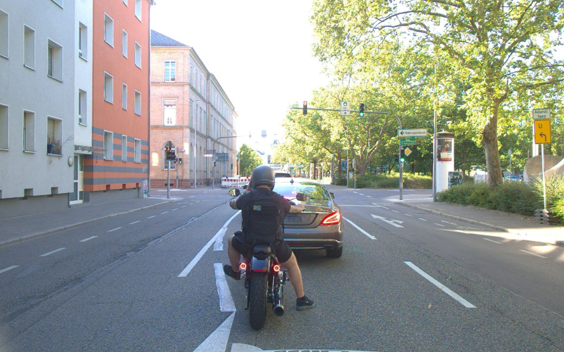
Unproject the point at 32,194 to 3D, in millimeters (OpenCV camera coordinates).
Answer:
(-8629, 620, 16575)

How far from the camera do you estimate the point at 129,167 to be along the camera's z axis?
2709cm

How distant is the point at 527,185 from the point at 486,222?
8.13 feet

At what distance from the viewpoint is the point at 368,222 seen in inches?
611

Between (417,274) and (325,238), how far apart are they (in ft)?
5.10

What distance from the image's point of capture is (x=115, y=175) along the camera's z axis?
2484cm

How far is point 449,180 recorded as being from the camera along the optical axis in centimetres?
2720

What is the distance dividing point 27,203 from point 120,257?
9.22 metres

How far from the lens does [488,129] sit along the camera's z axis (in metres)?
20.9

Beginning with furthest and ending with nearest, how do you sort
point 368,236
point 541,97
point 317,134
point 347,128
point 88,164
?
1. point 317,134
2. point 347,128
3. point 541,97
4. point 88,164
5. point 368,236

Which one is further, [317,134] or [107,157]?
[317,134]

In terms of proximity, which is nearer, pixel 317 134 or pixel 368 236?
pixel 368 236

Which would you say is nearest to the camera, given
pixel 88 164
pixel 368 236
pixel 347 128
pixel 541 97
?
pixel 368 236

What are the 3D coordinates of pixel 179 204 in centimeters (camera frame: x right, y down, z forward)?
(-542, 144, 2532)

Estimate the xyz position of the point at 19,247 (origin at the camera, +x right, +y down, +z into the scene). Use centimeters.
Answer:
(-575, 150, 1050)

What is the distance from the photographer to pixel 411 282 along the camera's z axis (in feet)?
23.0

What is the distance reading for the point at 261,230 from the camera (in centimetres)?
490

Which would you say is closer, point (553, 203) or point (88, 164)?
point (553, 203)

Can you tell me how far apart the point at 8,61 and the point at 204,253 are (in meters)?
10.2

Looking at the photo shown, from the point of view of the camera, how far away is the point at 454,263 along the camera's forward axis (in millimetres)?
8567

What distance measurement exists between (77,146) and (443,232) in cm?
1504

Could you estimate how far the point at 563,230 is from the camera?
13038 millimetres

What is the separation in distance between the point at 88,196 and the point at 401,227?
1464cm
